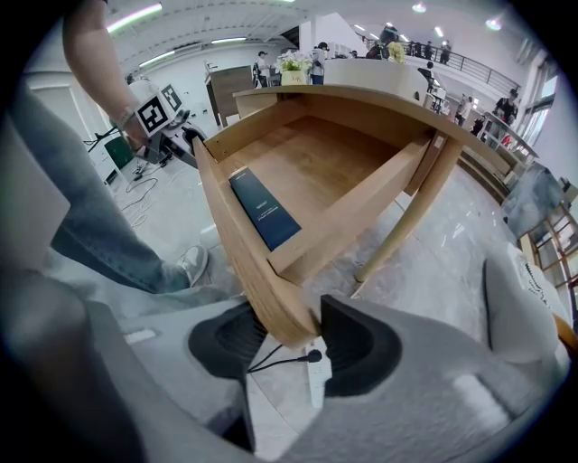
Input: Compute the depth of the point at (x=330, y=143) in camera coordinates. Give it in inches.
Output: Around 9.6 in.
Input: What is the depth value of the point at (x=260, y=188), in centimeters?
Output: Around 19.0 cm.
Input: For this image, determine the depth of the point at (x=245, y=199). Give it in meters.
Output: Around 0.184 m.
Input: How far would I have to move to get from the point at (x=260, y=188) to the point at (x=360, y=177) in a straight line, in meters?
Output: Around 0.151 m.
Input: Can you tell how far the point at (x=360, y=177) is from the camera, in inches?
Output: Around 7.4 in.
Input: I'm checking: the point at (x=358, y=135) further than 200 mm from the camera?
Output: Yes.
